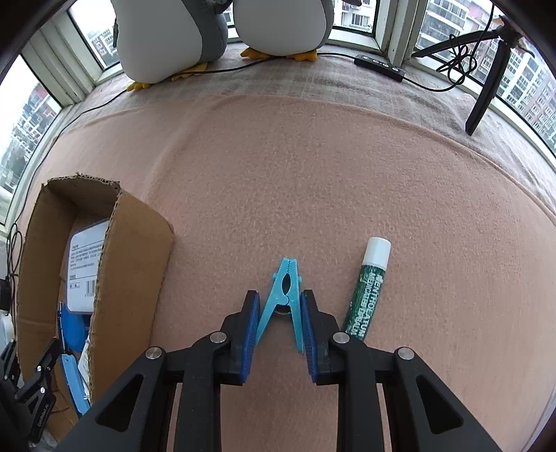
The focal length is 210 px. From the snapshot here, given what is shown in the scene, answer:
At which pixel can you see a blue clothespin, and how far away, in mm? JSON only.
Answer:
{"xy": [284, 296], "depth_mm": 117}

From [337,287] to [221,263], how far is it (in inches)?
3.01

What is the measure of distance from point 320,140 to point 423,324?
16.0 cm

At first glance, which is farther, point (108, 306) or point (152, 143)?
point (152, 143)

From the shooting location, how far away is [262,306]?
0.128 metres

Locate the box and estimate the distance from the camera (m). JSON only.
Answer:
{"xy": [132, 244], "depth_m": 0.095}

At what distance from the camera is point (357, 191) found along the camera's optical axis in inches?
5.70

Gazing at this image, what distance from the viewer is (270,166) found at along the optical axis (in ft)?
0.510

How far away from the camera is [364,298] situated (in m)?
0.111

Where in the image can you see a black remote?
(378, 65)

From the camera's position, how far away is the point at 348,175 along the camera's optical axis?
5.86 inches

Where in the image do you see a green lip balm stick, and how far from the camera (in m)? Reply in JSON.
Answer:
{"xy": [366, 292], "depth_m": 0.112}

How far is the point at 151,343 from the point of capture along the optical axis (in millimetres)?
124

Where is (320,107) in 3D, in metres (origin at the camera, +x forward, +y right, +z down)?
(0.172, 0.040, -0.126)

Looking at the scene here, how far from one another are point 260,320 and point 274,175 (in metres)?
0.100

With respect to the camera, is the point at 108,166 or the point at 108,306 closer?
the point at 108,306

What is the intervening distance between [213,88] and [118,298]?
23.7 cm

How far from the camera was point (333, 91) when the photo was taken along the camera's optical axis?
18.2 cm

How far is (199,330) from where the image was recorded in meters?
0.126

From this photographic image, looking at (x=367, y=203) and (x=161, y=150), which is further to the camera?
(x=161, y=150)

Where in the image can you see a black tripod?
[487, 90]

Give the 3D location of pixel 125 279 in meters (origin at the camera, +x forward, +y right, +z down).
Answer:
(0.091, -0.081, 0.020)
